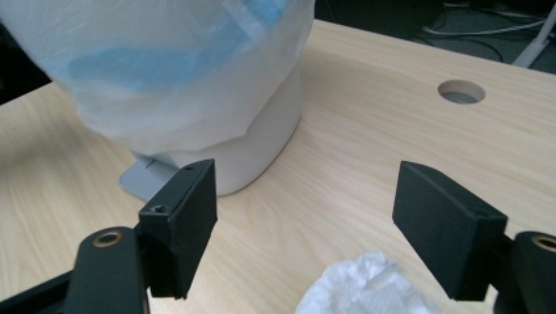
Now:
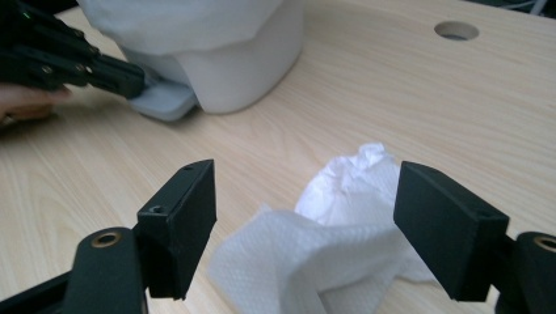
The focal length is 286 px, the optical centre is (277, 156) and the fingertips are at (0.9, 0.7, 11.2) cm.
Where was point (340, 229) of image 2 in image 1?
out of view
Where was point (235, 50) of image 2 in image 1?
[226, 144]
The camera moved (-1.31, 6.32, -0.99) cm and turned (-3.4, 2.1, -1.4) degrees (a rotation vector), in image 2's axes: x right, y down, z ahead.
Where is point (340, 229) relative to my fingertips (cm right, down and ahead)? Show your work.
Match in image 1: out of view, so can't triangulate
Depth ≈ 12.7 cm
Right of the camera = (x − centre x) × depth ÷ focal length = (340 − 277) × 12.7 ÷ 286 = 2.8 cm
Down from the camera = (y − centre y) × depth ÷ focal length = (229 − 156) × 12.7 ÷ 286 = 3.2 cm
Offset = (right, down, depth) − fingertips = (2.8, 3.2, 12.7) − (0.9, 0.7, 11.2) = (1.9, 2.5, 1.5) cm
If I closed now, would that point be between the fingertips? no
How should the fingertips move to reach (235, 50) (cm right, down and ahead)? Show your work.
Match in image 1: (226, 144)
Lens distortion: small
Corrected for the turn = (226, 144) rotated by (3.4, -2.1, 1.4) degrees = (215, 125)
Shift in y = 125 − 50 = 75 px
Pixels from centre = 125 − 156 = -31 px
Depth = (focal length × move down − pixels from centre × move ahead) ÷ shift = (286 × 6.32 − (-31) × (-0.99)) ÷ 75 = (1807.52 − 30.69) ÷ 75 = 1776.83 ÷ 75 = 23.7 cm
Right of the camera = (x − centre x) × depth ÷ focal length = (235 − 277) × 23.7 ÷ 286 = -3.5 cm
Down from the camera = (y − centre y) × depth ÷ focal length = (50 − 156) × 23.7 ÷ 286 = -8.8 cm
Offset = (right, down, depth) − fingertips = (-3.5, -8.8, 23.7) − (0.9, 0.7, 11.2) = (-4.4, -9.5, 12.5) cm
If I closed now, would that point be between the fingertips? no
